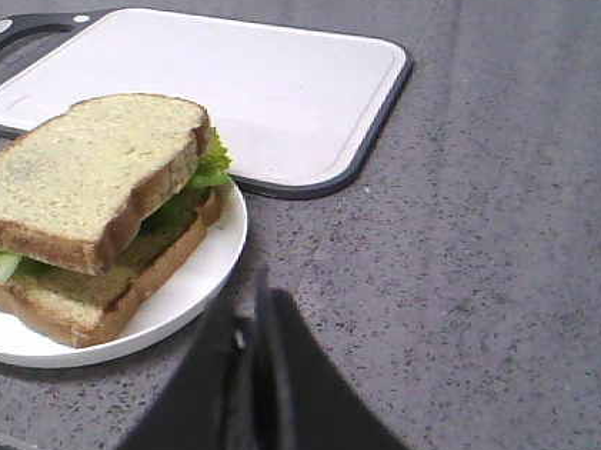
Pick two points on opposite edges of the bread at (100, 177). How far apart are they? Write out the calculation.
True size ≈ 13.8 cm
Opposite edges: (0, 248), (201, 107)
Size in the image = √((201 − 0)² + (248 − 107)²) = 246 px
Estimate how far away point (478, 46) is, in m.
0.62
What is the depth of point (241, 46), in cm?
62.6
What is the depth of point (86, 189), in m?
0.35
